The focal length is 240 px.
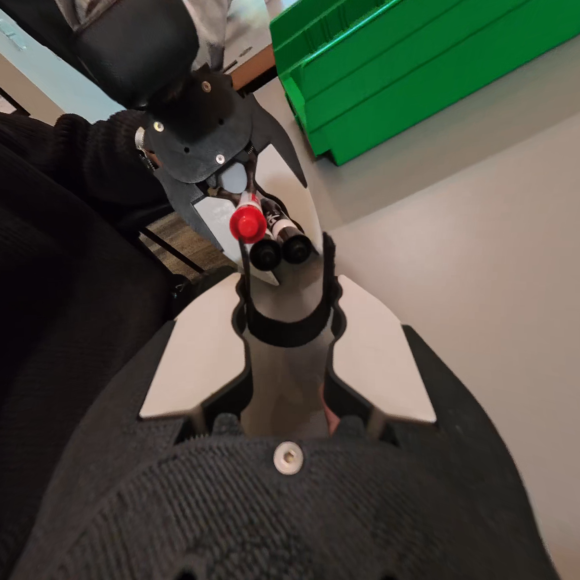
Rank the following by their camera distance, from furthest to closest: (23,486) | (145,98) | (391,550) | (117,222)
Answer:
(117,222) > (23,486) > (145,98) > (391,550)

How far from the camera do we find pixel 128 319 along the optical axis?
26.9 centimetres

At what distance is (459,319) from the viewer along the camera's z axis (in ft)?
0.49

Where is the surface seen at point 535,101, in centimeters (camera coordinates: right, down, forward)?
(20.3, -15.6, 20.1)

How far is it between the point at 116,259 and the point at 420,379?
35.6 centimetres

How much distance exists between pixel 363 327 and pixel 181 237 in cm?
197.1

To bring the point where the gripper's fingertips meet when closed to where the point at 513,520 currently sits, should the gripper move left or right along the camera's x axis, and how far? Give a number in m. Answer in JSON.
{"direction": "right", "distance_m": 0.042}

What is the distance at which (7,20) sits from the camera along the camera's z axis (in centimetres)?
258.8

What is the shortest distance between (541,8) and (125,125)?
1.268 feet

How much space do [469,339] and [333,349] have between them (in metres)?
0.11

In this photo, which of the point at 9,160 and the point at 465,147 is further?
the point at 9,160

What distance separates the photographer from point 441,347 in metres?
0.15

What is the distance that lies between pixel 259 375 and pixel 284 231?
114mm

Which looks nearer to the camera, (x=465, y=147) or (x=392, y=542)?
(x=392, y=542)

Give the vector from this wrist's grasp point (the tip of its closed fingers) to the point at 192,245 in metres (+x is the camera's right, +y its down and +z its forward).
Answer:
(-0.675, -0.303, 1.545)

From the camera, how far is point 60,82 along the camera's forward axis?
9.127 feet

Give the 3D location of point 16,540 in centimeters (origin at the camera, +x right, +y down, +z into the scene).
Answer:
(-18.5, 17.0, 16.5)

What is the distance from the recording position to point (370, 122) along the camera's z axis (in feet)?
0.78

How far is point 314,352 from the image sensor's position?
0.18m

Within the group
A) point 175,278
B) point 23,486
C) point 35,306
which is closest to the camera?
point 23,486

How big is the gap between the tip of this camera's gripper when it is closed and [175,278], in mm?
341

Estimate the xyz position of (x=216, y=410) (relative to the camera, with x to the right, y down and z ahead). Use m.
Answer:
(-0.020, 0.033, 0.067)

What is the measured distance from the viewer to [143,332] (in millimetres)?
260

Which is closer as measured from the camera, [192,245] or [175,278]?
[175,278]

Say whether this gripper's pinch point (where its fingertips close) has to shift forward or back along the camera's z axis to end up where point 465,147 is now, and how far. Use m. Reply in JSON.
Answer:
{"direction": "forward", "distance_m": 0.065}

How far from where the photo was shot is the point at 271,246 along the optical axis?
0.13 metres

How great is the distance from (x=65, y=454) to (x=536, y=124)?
0.33 meters
